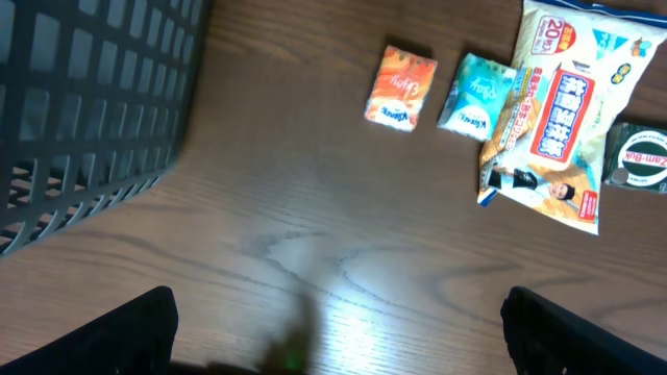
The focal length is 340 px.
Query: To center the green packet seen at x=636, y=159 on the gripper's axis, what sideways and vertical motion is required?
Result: You'd move 30.2 cm to the right and 5.1 cm down.
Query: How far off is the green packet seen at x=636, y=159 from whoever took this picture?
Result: Depth: 33.7 cm.
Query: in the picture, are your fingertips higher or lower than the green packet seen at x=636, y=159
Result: The fingertips are lower in the picture.
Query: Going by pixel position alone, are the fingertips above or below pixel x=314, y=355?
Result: The fingertips appear above pixel x=314, y=355 in the image.
